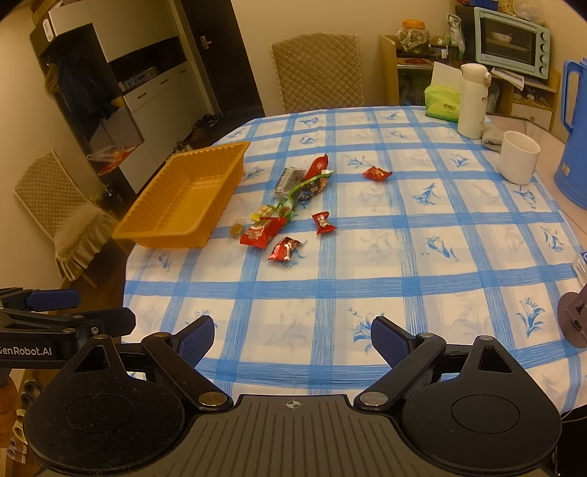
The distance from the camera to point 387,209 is 17 inches.
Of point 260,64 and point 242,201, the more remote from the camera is point 260,64.
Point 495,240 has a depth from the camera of 13 inches.
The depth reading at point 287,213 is 17 inches.
